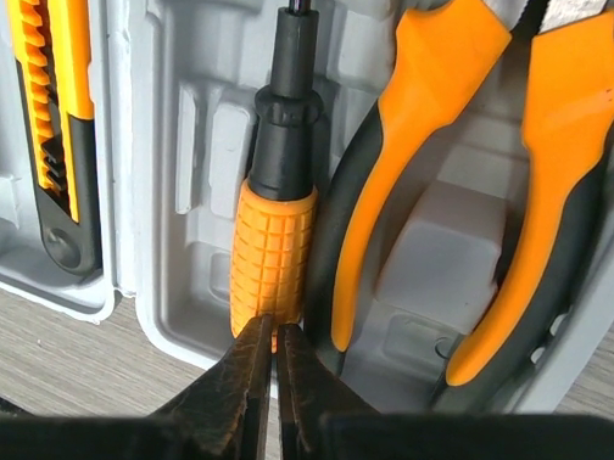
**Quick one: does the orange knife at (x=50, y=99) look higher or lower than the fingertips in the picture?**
higher

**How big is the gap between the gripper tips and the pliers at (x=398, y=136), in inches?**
2.6 inches

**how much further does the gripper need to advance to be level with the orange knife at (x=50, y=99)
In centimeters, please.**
4.7 centimeters

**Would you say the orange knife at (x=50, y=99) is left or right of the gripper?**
left

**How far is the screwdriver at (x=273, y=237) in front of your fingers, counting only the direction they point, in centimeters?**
0.6 centimeters

